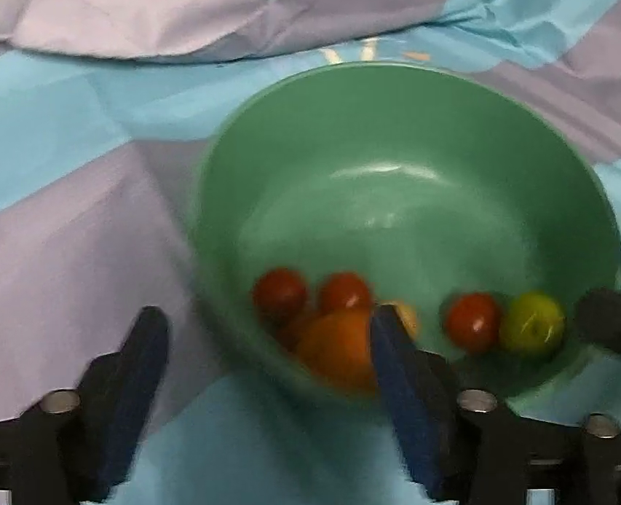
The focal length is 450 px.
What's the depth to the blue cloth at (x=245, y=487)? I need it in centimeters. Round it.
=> 17cm
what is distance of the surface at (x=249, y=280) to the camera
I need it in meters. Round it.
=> 0.23m
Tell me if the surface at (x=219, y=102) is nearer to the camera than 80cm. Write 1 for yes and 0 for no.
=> 1
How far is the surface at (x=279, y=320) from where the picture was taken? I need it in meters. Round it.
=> 0.22m
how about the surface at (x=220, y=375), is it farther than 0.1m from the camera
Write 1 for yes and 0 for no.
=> 1
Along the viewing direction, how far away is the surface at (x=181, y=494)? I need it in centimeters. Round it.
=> 17cm
